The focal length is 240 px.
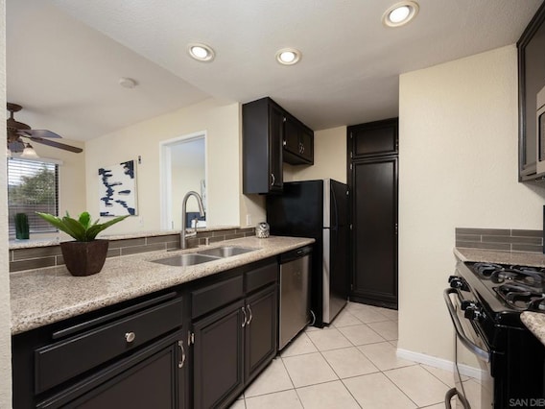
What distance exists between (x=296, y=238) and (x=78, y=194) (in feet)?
14.3

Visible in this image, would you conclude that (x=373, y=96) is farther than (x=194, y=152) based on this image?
No

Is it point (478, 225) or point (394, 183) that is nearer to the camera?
point (478, 225)

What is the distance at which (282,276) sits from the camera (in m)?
1.94

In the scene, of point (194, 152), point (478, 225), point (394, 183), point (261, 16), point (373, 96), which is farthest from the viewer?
point (194, 152)

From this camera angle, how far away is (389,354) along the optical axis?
6.37 ft

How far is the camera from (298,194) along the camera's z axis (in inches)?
101

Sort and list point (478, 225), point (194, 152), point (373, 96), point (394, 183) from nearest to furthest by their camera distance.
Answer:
point (478, 225) → point (373, 96) → point (394, 183) → point (194, 152)

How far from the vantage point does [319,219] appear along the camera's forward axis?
2.44m

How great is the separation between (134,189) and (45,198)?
1.98 metres

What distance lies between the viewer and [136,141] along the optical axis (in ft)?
11.7

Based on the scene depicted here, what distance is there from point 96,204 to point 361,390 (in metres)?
4.77

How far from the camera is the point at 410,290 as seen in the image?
6.20ft

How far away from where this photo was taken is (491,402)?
0.75m

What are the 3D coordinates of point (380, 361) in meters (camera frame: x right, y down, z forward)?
(0.86, 1.24, 1.86)

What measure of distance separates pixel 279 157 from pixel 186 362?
6.33 ft

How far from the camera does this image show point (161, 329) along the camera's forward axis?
1018mm

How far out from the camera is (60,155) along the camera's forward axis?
4.26 metres

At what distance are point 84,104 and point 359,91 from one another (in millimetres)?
3229

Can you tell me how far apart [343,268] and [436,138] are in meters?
1.67

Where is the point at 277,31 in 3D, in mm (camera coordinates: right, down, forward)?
(33, -1060, 1441)

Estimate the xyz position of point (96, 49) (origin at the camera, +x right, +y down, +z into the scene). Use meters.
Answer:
(-1.42, -1.25, 1.92)
